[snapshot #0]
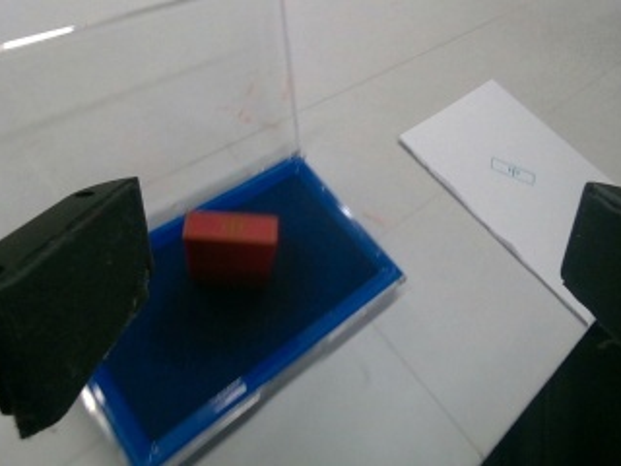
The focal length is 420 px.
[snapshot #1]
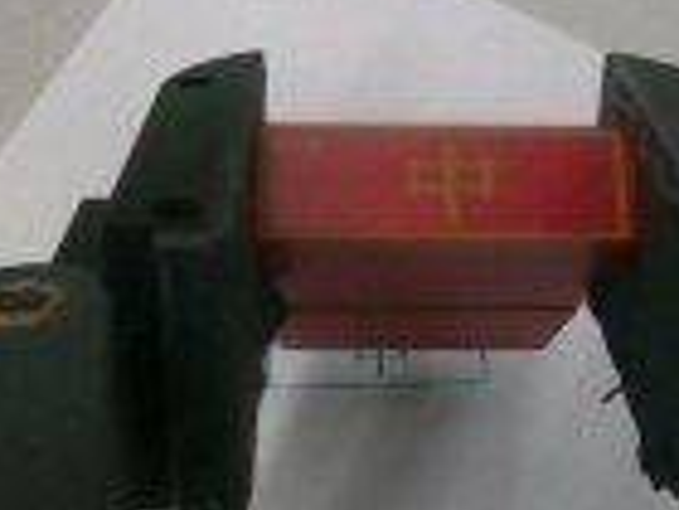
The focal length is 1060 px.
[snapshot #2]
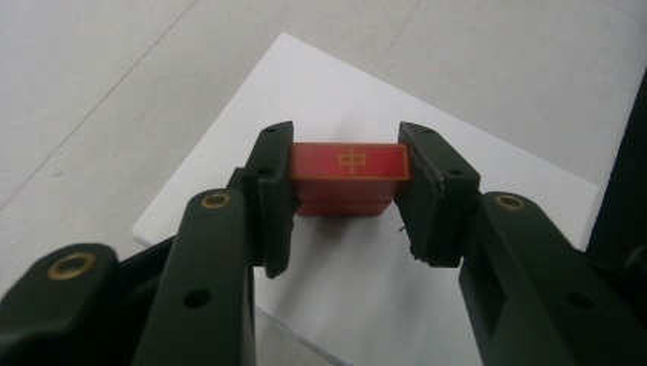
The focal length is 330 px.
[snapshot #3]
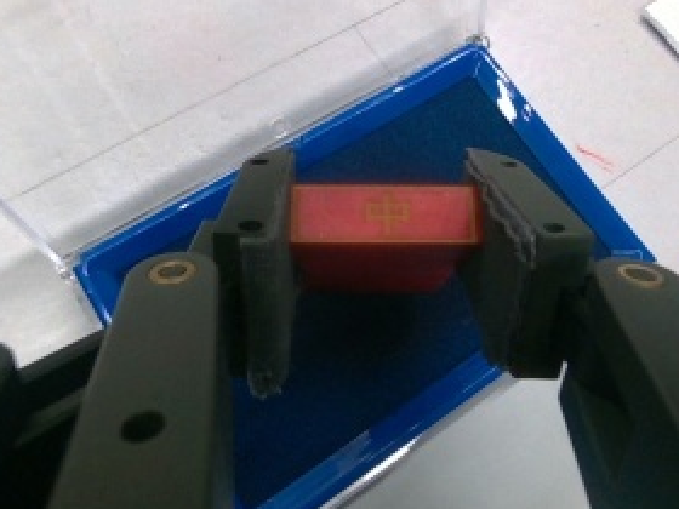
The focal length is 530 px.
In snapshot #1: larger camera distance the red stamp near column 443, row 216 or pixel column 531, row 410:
pixel column 531, row 410
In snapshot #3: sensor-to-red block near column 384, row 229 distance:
99 millimeters
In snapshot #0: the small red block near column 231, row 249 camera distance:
158 millimeters
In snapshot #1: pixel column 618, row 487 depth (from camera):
139 millimeters
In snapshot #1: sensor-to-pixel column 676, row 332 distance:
90 millimeters
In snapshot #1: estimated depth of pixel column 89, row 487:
61 millimeters
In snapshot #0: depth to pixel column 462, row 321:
209 millimeters
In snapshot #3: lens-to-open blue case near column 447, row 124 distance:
151 millimeters
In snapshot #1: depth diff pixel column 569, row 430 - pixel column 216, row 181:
56 millimeters
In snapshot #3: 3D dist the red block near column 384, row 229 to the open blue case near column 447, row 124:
66 millimeters
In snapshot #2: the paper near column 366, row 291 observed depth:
120 millimeters
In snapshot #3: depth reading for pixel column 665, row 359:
61 millimeters
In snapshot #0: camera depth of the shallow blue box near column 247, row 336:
173 millimeters
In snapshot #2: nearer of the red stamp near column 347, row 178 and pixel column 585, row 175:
the red stamp near column 347, row 178
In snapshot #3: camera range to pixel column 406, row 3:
179 millimeters
